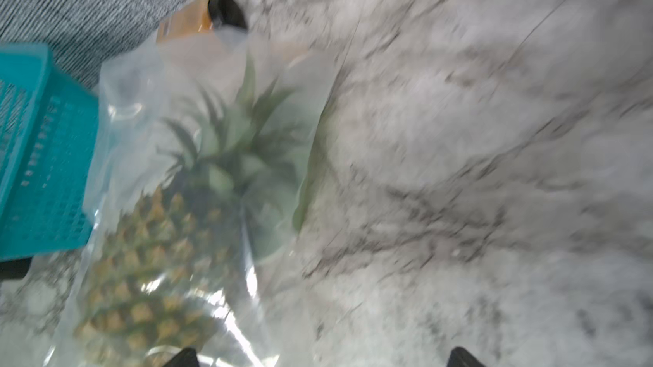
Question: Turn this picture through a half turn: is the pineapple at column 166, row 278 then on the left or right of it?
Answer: Right

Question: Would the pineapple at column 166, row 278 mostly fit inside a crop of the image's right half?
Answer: No

